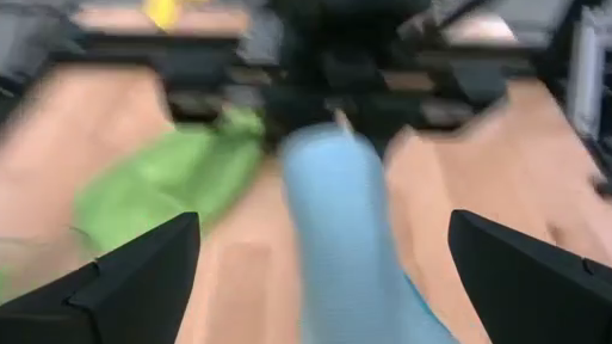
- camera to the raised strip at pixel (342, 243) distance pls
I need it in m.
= 0.120
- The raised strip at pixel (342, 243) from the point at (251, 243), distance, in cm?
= 27.2
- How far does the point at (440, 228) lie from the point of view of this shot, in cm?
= 39.9
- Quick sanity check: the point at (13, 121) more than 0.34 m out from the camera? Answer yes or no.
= yes
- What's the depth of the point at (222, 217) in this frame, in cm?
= 39.7
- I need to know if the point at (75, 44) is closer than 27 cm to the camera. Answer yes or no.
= no
